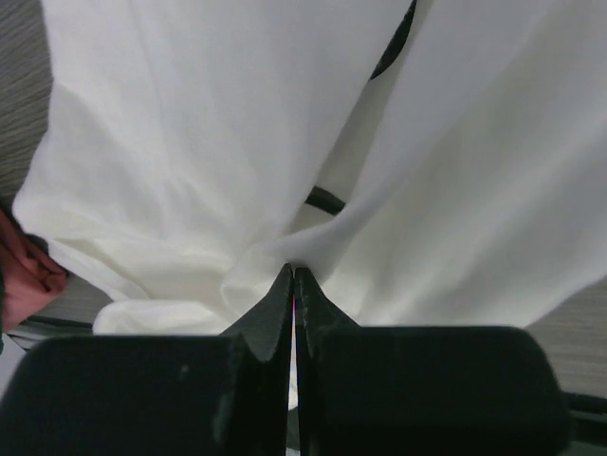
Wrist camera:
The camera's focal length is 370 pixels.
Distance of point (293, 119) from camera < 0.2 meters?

yes

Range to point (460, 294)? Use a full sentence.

Point (460, 294) sits 0.136 meters from the camera.

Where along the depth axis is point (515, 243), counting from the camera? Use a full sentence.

The camera sees point (515, 243) at a depth of 0.119 meters.

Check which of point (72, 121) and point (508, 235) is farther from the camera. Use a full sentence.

Looking at point (72, 121) and point (508, 235), the one further back is point (72, 121).

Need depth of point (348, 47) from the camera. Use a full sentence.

Point (348, 47) is at a depth of 0.106 meters.

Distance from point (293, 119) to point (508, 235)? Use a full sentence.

The vector from point (508, 235) to point (293, 119) has a length of 0.080 meters.

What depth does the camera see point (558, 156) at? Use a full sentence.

Looking through the camera, point (558, 156) is about 0.102 meters away.

